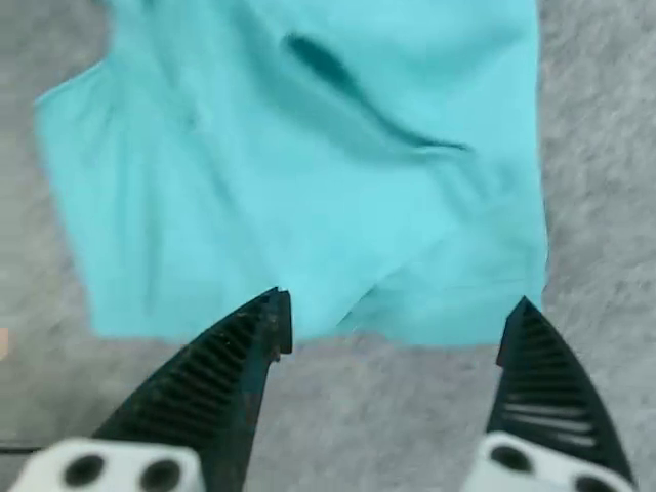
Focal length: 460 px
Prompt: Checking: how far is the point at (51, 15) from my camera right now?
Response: 0.160 metres.

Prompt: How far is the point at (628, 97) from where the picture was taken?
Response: 0.171 metres.

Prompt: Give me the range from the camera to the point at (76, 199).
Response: 0.190 metres.

